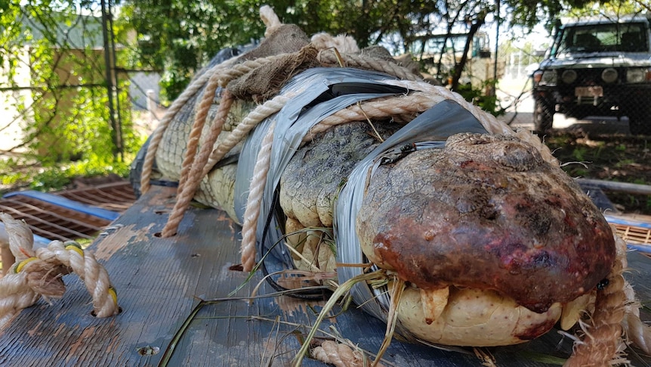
the rope at (255, 200) real width (m) = 0.03
distance from camera to the thick braided rope at (479, 115) (m) = 1.29
the thick braided rope at (479, 115) → the rope at (255, 200) length (m) = 0.48
